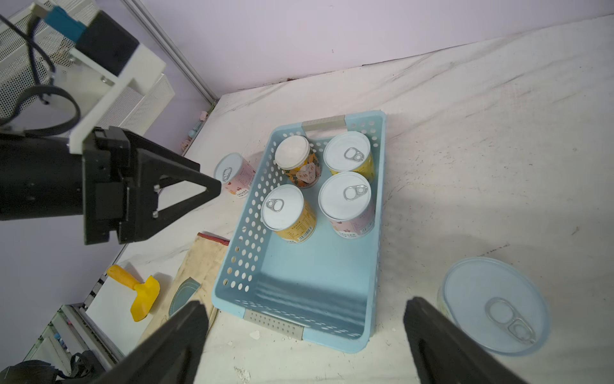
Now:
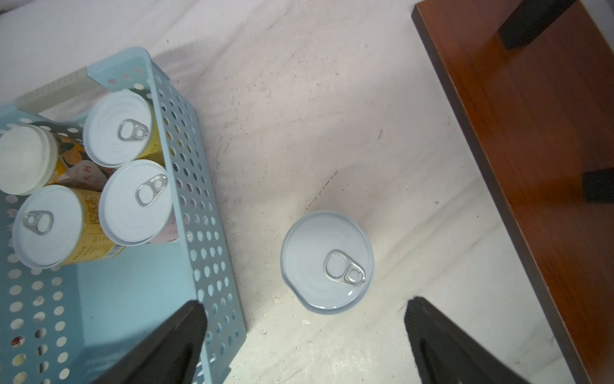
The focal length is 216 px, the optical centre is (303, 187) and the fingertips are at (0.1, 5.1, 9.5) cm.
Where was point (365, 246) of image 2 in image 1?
[542, 311]
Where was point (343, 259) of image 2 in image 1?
[511, 311]
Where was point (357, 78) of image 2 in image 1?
[555, 173]
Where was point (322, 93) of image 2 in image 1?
[508, 175]
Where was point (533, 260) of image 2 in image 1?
out of view
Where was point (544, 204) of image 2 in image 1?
out of view
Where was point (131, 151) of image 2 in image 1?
[350, 165]
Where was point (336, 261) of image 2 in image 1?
[502, 309]
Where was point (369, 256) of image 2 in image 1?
[544, 322]
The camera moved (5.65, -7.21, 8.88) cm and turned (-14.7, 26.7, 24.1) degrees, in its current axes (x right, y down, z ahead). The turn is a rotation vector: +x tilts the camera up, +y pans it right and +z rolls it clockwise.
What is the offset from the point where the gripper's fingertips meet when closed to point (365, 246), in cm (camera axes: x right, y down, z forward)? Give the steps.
Same point in image 1: (542, 311)
Lens distortion: small
Without the rotation = (542, 311) rotated by (14.7, -26.7, -24.1) degrees = (392, 168)
Shift in y = 168 - 246 = -78 px
Pixels from centre = 168 - 187 = -19 px
Depth = (focal length × move down - pixels from centre × move ahead) / shift = (216 × (-7.21) - (-19) × 8.88) / (-78) = (-1557.36 - (-168.72)) / (-78) = -1388.64 / (-78) = 17.8 cm
Right of the camera ≈ 5.2 cm
Down from the camera ≈ 4.5 cm
From the fingertips = (right, down, depth) - fingertips = (5.2, 4.5, 17.8) - (0.1, 5.1, 9.5) = (5.1, -0.6, 8.3) cm
Between the fingers? no
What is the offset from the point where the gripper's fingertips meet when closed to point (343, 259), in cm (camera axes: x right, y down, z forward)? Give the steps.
Same point in image 1: (511, 311)
Lens distortion: small
Without the rotation = (511, 311) rotated by (14.7, -26.7, -24.1) degrees = (377, 177)
Shift in y = 177 - 259 = -82 px
Pixels from centre = 177 - 187 = -10 px
Depth = (focal length × move down - pixels from centre × move ahead) / shift = (216 × (-7.21) - (-10) × 8.88) / (-82) = (-1557.36 - (-88.8)) / (-82) = -1468.56 / (-82) = 17.9 cm
Right of the camera ≈ 3.4 cm
Down from the camera ≈ 5.6 cm
From the fingertips = (right, down, depth) - fingertips = (3.4, 5.6, 17.9) - (0.1, 5.1, 9.5) = (3.3, 0.5, 8.4) cm
Between the fingers? no
